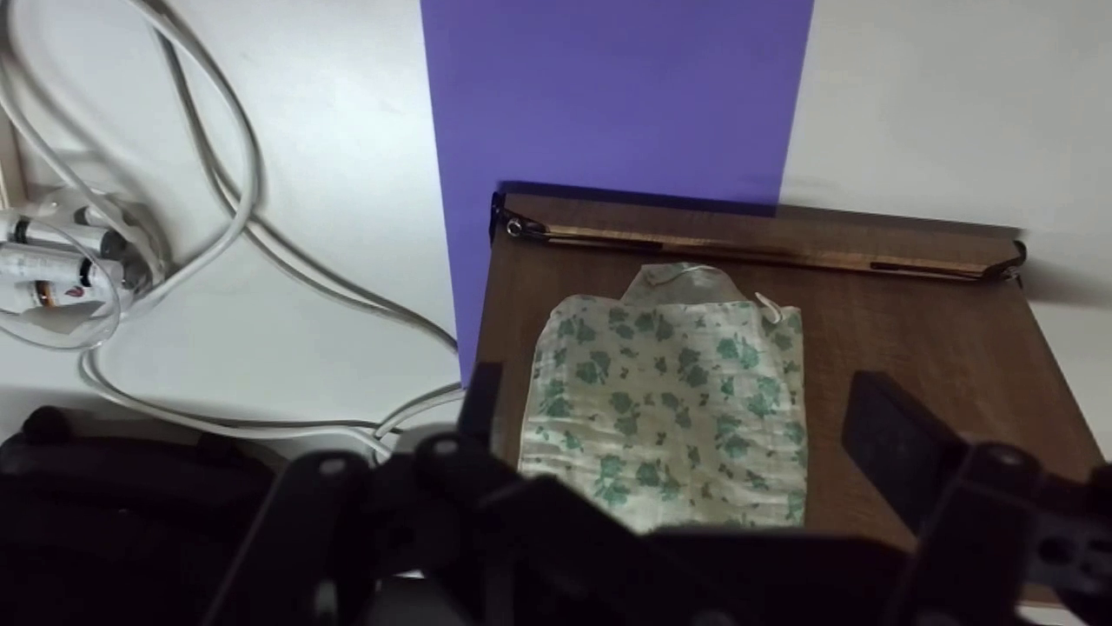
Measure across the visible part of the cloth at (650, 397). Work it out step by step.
Actual size ≈ 16.8 cm
Endpoints: (527, 402), (803, 392)
Size in the image = √((803 − 527)² + (402 − 392)²) = 276 px
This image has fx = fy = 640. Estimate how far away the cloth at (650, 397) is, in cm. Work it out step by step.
Depth = focal length × actual size / size in the image = 640 × 16.8 / 276 = 39.0 cm
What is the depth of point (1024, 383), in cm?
43.0
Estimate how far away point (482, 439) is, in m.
0.126
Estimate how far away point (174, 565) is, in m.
0.583
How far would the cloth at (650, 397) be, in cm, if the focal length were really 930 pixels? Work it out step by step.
Depth = focal length × actual size / size in the image = 930 × 16.8 / 276 = 56.6 cm
